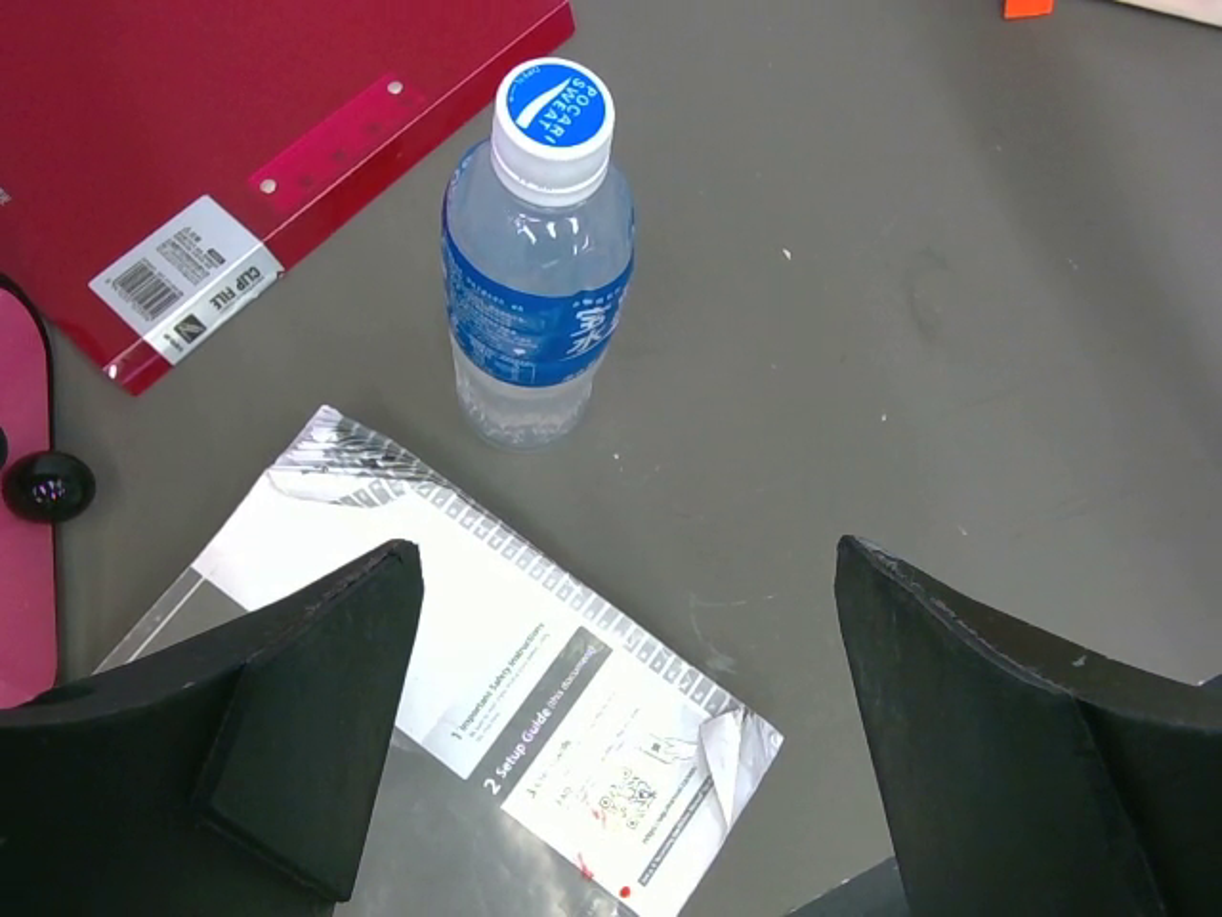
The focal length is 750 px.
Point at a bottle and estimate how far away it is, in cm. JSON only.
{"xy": [537, 211], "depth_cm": 19.6}
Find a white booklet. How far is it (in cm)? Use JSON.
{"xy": [558, 711], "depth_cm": 32.7}
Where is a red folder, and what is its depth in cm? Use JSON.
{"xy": [193, 142], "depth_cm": 37.5}
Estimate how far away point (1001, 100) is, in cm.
47.1
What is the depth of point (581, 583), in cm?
34.0
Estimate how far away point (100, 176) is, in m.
0.365
